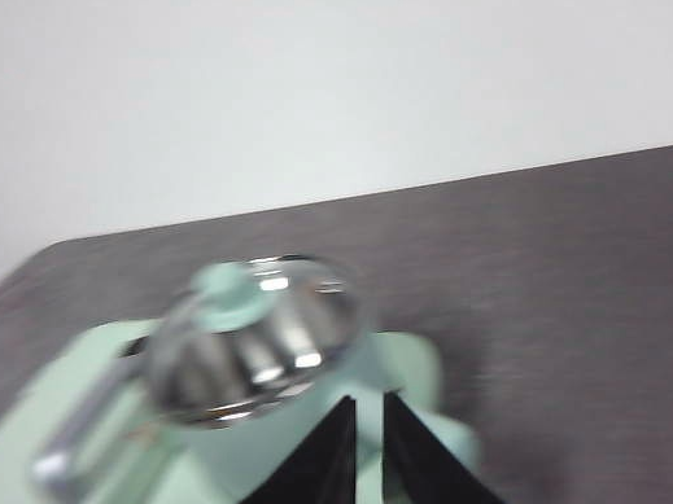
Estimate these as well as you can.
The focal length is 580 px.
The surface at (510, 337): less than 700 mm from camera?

yes

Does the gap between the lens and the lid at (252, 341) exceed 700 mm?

no

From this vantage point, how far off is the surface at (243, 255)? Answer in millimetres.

819

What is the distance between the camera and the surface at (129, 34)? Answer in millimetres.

842

